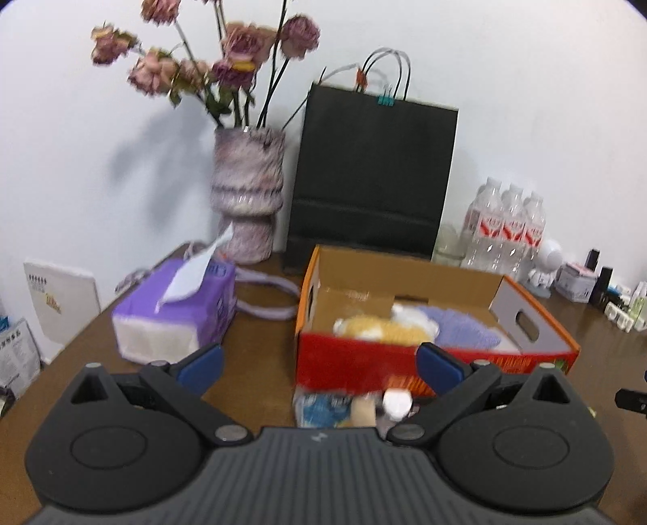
Taking depth into account, the spot at pixel x=506, y=288 and the spot at pixel x=235, y=55 are 549 millimeters apart.
The distance between the lens and the spot at pixel x=357, y=243 is 522 millimeters.
The spot at pixel x=449, y=81 sits 495 millimeters from the camera.
The distance of the spot at pixel x=523, y=337 from the spot at pixel x=428, y=392 is about 222 millimeters.
Comparing the spot at pixel x=506, y=288 and the spot at pixel x=523, y=337, the smaller distance from the camera belongs to the spot at pixel x=523, y=337.
Seen from the camera, the spot at pixel x=235, y=55 lies at a depth of 315 millimeters.
